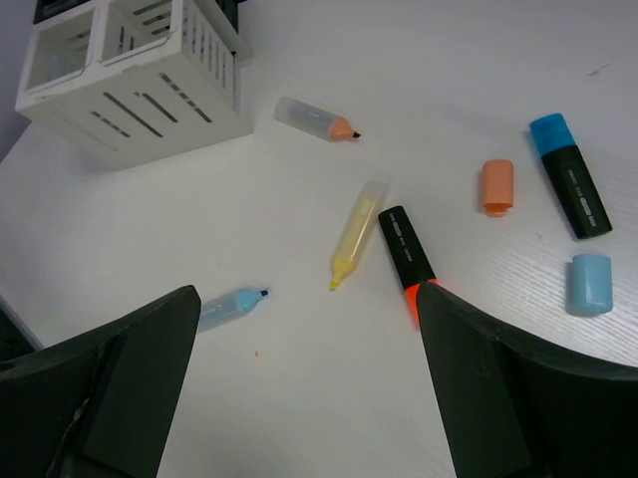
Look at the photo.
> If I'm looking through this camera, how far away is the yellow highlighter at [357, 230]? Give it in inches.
About 13.6 inches from the camera.
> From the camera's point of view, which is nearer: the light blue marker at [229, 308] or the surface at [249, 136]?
The light blue marker at [229, 308] is closer to the camera.
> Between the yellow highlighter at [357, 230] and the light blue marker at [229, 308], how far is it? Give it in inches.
Roughly 5.4 inches.
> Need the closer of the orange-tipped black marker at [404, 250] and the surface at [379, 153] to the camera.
The orange-tipped black marker at [404, 250] is closer.
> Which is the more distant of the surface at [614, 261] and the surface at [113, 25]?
The surface at [113, 25] sits farther back.
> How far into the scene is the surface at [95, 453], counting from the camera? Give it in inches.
Roughly 3.2 inches.
